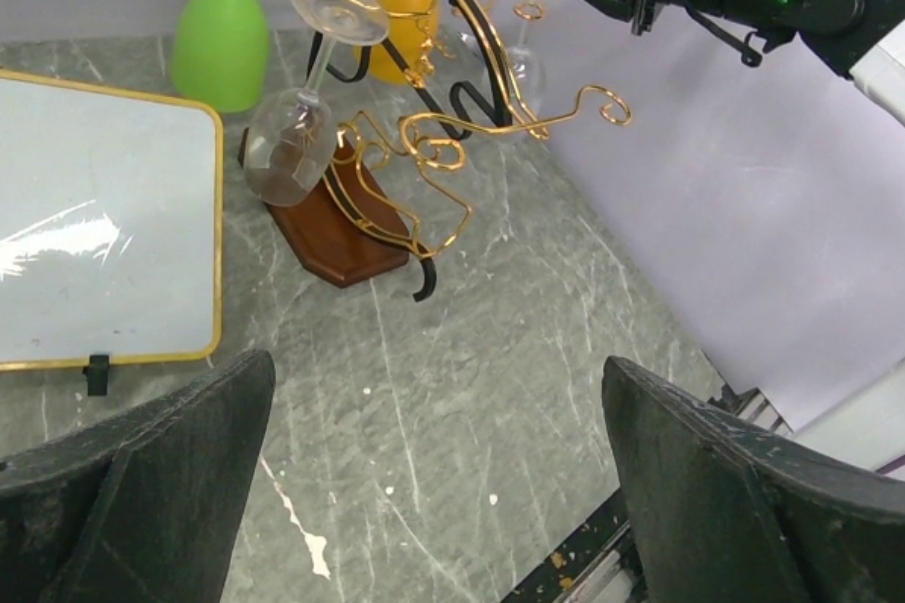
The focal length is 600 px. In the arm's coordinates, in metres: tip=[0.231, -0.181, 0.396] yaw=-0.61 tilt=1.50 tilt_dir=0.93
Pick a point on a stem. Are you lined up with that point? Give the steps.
Stem: pixel (323, 58)
Spot straight below the gripper: (212, 588)
Gap right in the picture ≈ -0.031 m (as if seen from straight overhead; perspective puts the point's pixel right of the landing spot)
Gap up in the picture ≈ 0.310 m
Picture right, in the arm's axes = (cos(yaw), sin(yaw)) = (cos(-0.61), sin(-0.61)) = (0.820, -0.573)
Picture up, in the arm's axes = (-sin(yaw), cos(yaw)) = (0.573, 0.820)
Move = gap right × picture right + gap up × picture up = -0.031 × (0.820, -0.573) + 0.310 × (0.573, 0.820) = (0.152, 0.272) m
Goal = tip + move = (0.231, -0.181) + (0.152, 0.272) = (0.383, 0.091) m
Distance to move = √(0.152² + 0.272²) = 0.312 m
Lined up (within 0.02 m)? 0.312 ≥ 0.02, so no
